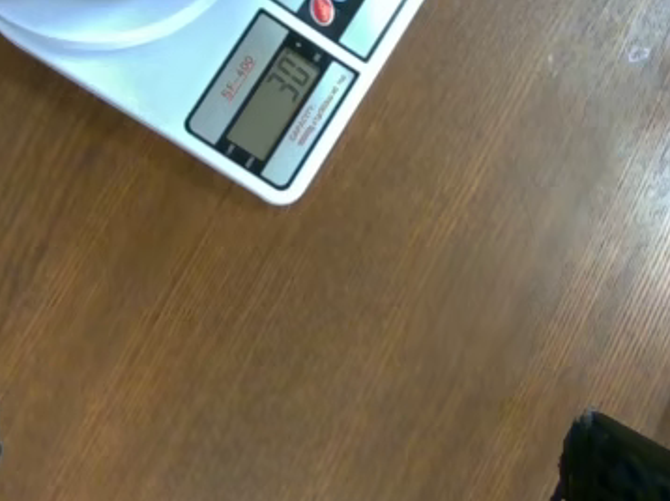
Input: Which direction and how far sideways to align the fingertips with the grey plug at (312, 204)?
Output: Not visible.
